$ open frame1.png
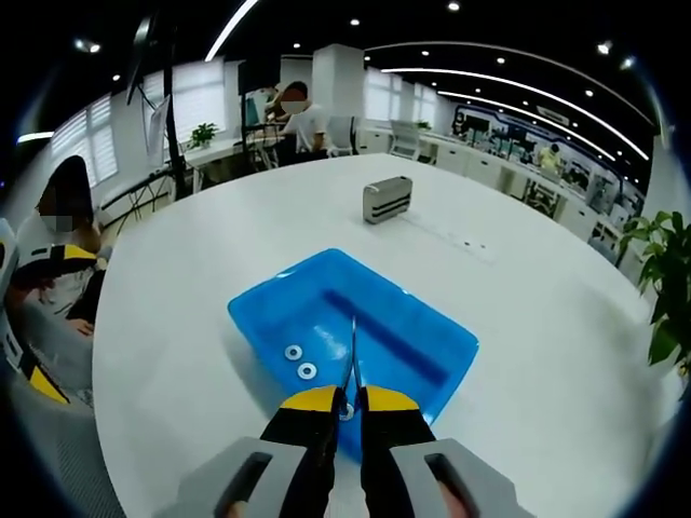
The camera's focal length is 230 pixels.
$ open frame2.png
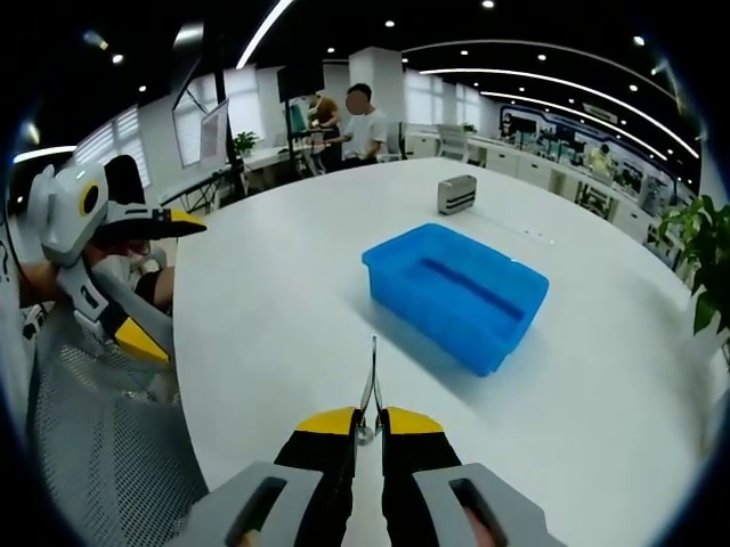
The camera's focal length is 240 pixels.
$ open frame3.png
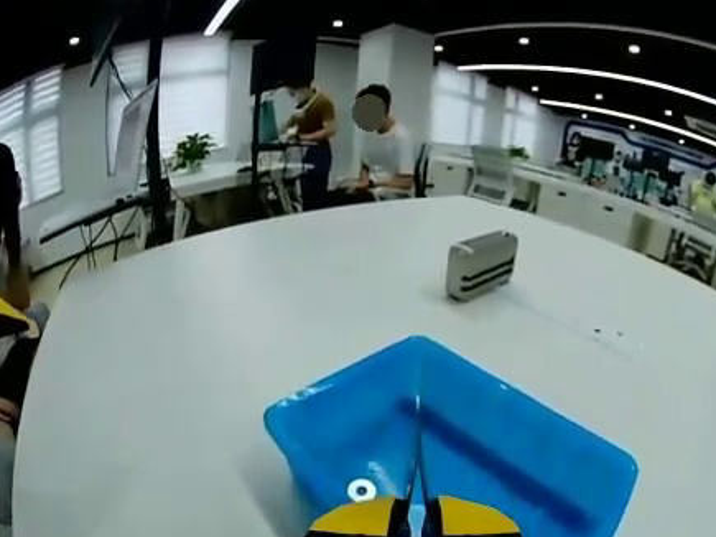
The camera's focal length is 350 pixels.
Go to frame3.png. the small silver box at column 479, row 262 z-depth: 382 mm
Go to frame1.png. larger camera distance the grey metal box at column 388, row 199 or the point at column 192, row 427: the grey metal box at column 388, row 199
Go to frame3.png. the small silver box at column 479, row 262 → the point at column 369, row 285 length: 138 mm
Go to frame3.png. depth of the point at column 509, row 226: 766 mm
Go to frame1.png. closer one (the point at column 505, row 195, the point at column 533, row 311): the point at column 533, row 311
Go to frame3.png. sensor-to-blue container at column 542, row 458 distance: 156 mm
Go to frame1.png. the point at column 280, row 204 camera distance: 457 mm
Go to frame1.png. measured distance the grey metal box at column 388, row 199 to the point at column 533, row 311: 297 mm
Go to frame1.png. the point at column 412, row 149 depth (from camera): 2380 mm
